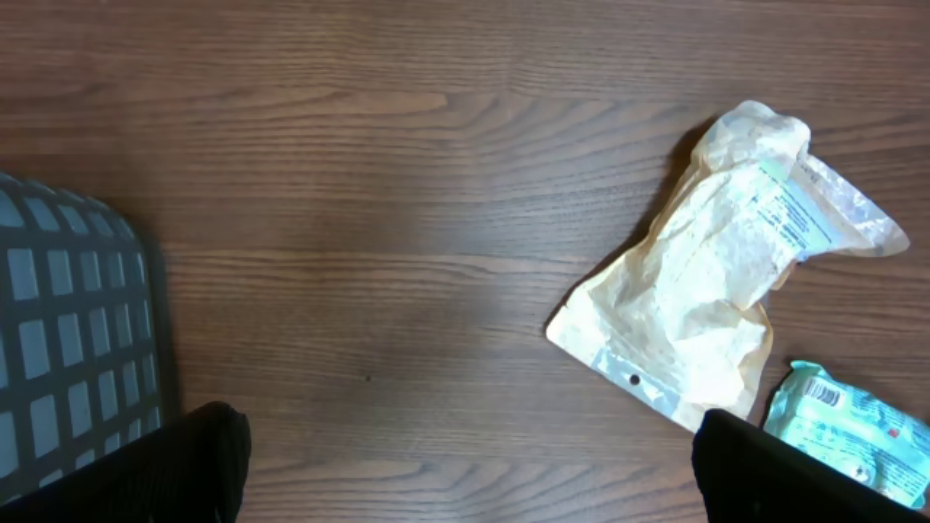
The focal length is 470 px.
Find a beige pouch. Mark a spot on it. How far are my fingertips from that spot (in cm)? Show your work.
Where the fingertips would meet: at (461, 429), depth ≈ 9.5 cm
Beige pouch: at (663, 321), depth ≈ 33.1 cm
Ahead = object depth - fingertip depth = 33.1 - 9.5 = 23.6 cm
Right of the fingertips ≈ 13.9 cm
Down from the fingertips ≈ 0.8 cm
Distance = √(ahead² + right² + down²) = √(23.6² + 13.9² + 0.8²) = 27.4 cm
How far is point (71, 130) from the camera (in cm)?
35.4
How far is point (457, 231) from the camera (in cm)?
36.2
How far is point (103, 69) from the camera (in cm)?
35.4
